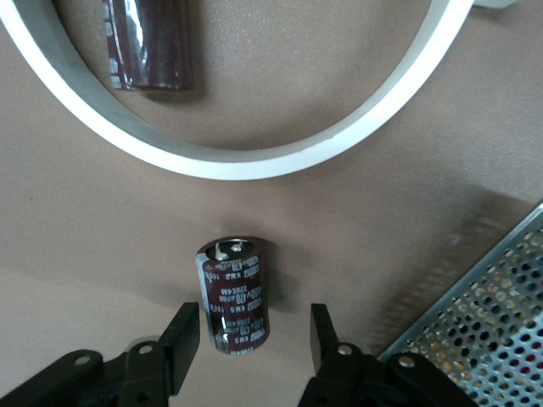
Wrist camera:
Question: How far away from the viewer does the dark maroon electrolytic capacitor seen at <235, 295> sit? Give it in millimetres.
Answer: Measured from the camera, the dark maroon electrolytic capacitor seen at <235, 295> is 137 mm away.

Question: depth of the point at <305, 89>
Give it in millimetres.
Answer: From the look of it, the point at <305, 89> is 135 mm from the camera.

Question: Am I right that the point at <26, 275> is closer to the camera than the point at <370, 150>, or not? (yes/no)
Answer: No.

